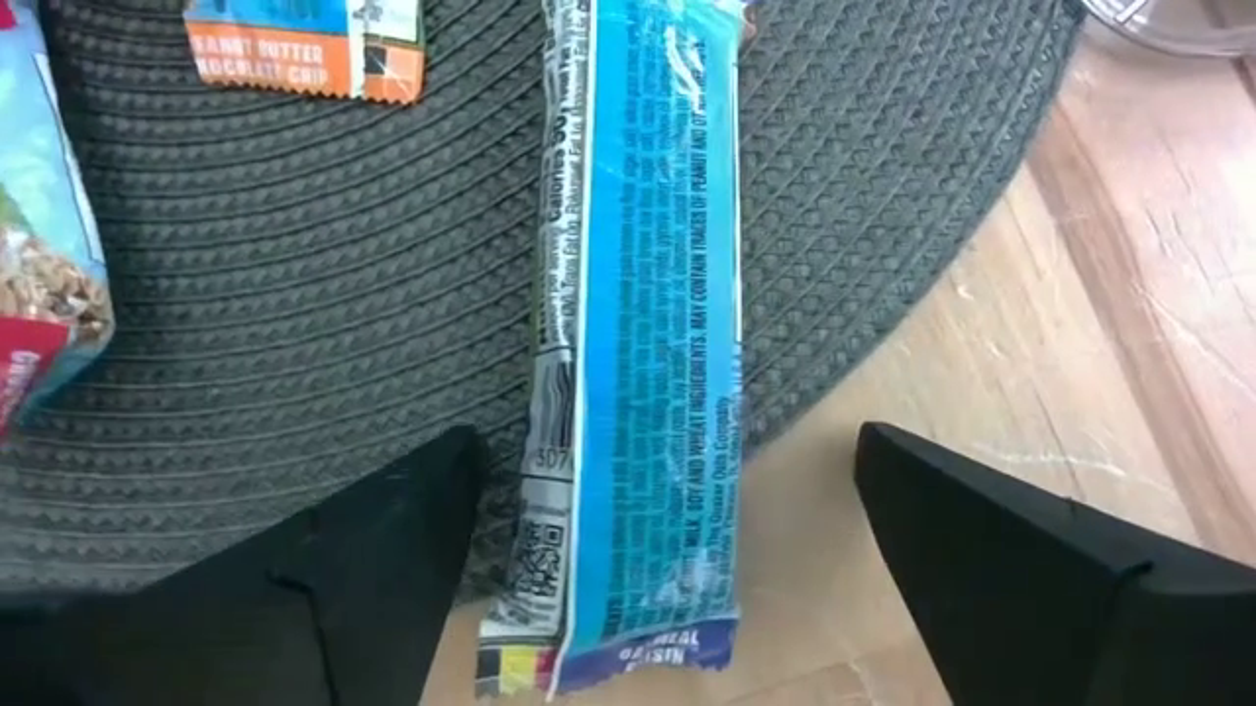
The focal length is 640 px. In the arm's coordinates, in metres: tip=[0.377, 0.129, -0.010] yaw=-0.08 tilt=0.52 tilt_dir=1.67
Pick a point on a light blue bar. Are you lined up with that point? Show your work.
Light blue bar: at (638, 336)
Spot straight below the gripper: (689, 461)
Error right in the picture ≈ -0.007 m
Error up in the picture ≈ 0.019 m
Picture right, in the arm's axes = (cos(yaw), sin(yaw)) = (cos(-0.08), sin(-0.08)) = (0.997, -0.080)
Picture up, in the arm's axes = (-sin(yaw), cos(yaw)) = (0.080, 0.997)
Move = error right · picture right + error up · picture up = -0.007 · (0.997, -0.080) + 0.019 · (0.080, 0.997) = (-0.005, 0.020) m
Goal = tip + move = (0.377, 0.129) + (-0.005, 0.020) = (0.372, 0.149) m
Length of the move = √((-0.005)² + 0.020²) = 0.021 m
Lined up (within 0.02 m)? 0.021 ≥ 0.02, so no
